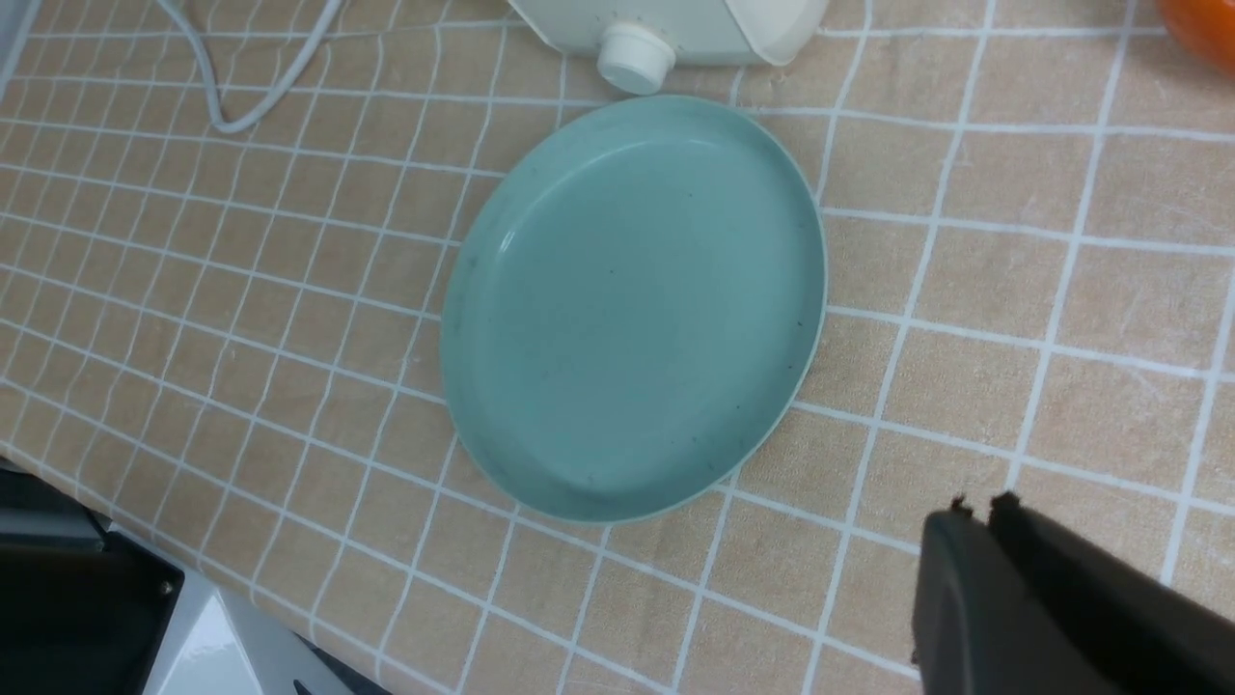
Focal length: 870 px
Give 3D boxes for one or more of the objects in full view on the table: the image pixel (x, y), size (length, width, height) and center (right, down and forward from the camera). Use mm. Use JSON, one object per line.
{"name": "teal plate", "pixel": [637, 306], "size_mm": [185, 177, 15], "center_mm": [1, -18, 383]}

